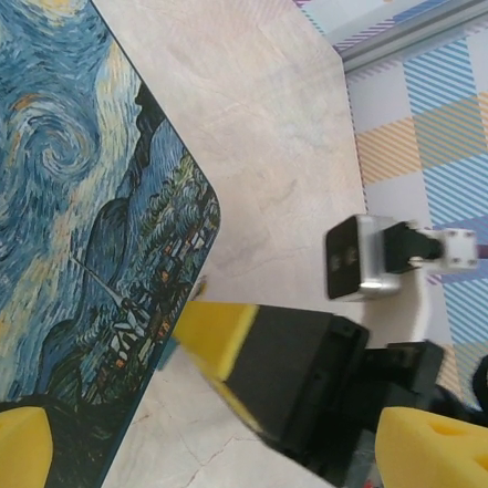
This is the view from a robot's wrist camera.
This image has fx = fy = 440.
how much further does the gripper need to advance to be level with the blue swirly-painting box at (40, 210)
39 mm
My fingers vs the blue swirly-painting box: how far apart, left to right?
Left: 44 mm
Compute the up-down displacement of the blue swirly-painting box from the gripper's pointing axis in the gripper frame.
Up: 36 mm
